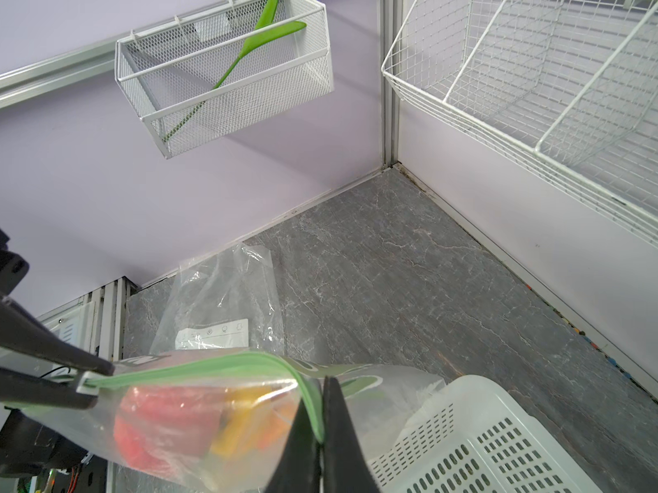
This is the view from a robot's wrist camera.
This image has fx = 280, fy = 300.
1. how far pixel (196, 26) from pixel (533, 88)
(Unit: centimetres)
Somewhere around 48.5 centimetres.
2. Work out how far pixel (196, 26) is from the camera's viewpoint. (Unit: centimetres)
Maybe 40.4 centimetres.
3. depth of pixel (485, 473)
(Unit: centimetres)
I'd estimate 34.9 centimetres.
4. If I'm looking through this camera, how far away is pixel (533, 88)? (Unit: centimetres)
Somewhere near 36.8 centimetres.
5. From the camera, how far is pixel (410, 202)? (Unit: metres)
The camera is 0.640 metres from pixel (410, 202).
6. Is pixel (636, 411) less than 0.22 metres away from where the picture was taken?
No
